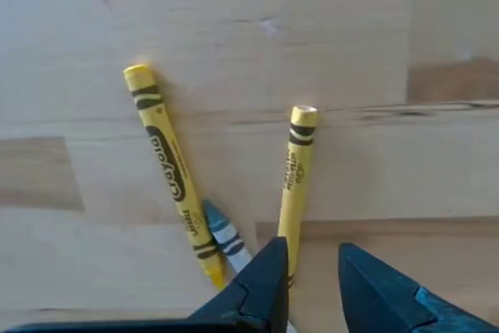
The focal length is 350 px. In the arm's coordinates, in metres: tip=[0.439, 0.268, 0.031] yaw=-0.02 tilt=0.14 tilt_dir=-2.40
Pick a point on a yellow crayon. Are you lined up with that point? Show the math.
Yellow crayon: pixel (138, 76)
Where the gripper would land: (324, 207)
Gap right in the image ≈ -0.064 m
Gap up in the image ≈ 0.049 m
Image right, in the arm's axes = (cos(yaw), sin(yaw)) = (cos(-0.02), sin(-0.02)) = (1.000, -0.020)
Image up, in the arm's axes = (-sin(yaw), cos(yaw)) = (0.020, 1.000)
Move = gap right × image right + gap up × image up = -0.064 × (1.000, -0.020) + 0.049 × (0.020, 1.000) = (-0.063, 0.050) m
New position = tip + move = (0.439, 0.268) + (-0.063, 0.050) = (0.376, 0.318) m
Length of the move = √((-0.063)² + 0.050²) = 0.080 m
Lined up (within 0.02 m)? 0.080 ≥ 0.02, so no
